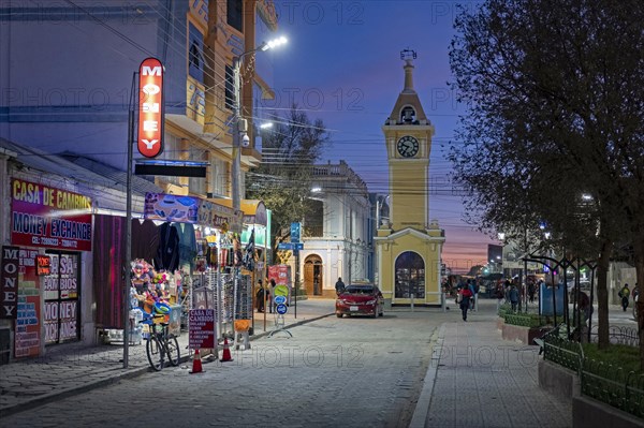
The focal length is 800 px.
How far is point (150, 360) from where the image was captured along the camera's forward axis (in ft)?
54.9

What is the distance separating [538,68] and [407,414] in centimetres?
539

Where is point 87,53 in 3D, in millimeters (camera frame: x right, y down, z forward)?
(-7854, -5392, 26953)

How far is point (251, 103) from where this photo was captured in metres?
35.4

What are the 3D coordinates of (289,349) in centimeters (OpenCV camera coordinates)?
(-91, 376, 2239)

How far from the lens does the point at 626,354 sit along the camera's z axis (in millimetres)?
13594

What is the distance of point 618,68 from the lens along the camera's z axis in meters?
10.7

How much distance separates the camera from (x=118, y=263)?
21188mm

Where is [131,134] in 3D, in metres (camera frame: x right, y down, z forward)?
(-3.98, -1.66, 16.81)

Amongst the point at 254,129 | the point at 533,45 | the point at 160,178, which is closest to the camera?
the point at 533,45

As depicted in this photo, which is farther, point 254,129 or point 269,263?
point 269,263

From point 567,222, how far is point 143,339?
47.3ft

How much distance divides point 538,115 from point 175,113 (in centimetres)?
1737

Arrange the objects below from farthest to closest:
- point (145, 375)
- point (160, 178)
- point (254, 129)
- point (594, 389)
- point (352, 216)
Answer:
point (352, 216)
point (254, 129)
point (160, 178)
point (145, 375)
point (594, 389)

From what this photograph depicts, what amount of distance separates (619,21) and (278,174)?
41.5m

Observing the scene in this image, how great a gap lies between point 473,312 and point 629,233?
35.2 m

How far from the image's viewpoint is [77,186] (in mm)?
19844

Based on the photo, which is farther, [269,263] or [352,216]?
[352,216]

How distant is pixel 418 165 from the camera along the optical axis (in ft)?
168

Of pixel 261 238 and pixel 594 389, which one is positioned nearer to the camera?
pixel 594 389

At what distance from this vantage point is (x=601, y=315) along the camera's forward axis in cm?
1453

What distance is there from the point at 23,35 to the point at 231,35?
28.8 ft

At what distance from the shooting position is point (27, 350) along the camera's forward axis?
690 inches
